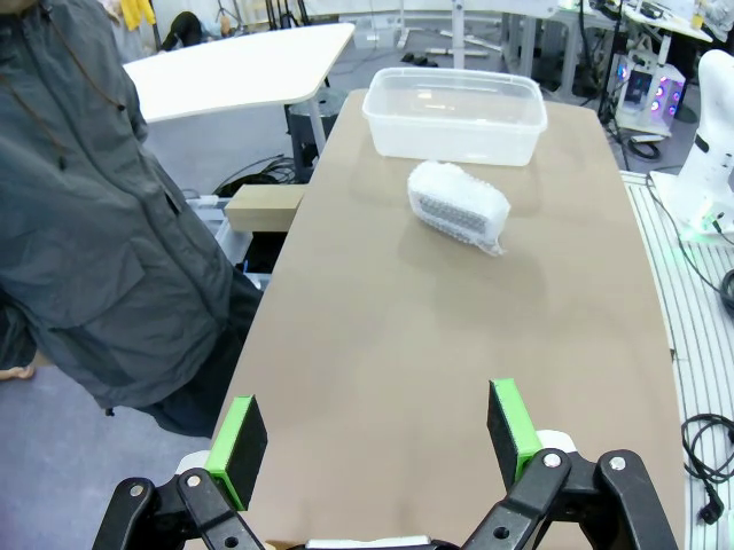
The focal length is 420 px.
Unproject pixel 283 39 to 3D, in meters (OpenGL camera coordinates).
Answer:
(-0.298, 0.835, -1.250)

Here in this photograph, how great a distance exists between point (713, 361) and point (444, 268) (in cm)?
56.5

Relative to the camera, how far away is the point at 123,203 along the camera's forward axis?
454 mm

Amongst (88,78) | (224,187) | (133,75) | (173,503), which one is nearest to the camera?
(173,503)

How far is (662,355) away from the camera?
0.477 m

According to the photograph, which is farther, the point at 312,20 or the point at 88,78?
the point at 312,20

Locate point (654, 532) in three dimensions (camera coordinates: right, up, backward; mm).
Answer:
(62, -55, -63)

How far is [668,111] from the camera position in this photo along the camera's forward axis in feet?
7.000

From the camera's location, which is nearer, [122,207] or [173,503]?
[173,503]

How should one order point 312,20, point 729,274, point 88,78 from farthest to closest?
1. point 312,20
2. point 729,274
3. point 88,78

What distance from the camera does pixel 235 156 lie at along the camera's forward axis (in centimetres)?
242.5

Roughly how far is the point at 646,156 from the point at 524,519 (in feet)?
8.883

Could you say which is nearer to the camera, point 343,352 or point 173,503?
point 173,503

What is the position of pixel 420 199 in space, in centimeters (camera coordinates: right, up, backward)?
(7.4, 12.2, -61.2)

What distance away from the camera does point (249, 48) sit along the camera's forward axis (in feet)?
4.080

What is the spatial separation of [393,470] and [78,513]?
156.4cm

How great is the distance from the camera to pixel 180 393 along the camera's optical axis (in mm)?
655

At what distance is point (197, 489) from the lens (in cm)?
8.8

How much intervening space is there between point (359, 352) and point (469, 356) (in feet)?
0.462

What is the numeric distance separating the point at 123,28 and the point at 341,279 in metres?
3.555

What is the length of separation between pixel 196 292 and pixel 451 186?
16.59 inches

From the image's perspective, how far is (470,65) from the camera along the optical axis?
2891mm

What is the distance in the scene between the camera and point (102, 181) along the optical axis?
0.436 metres
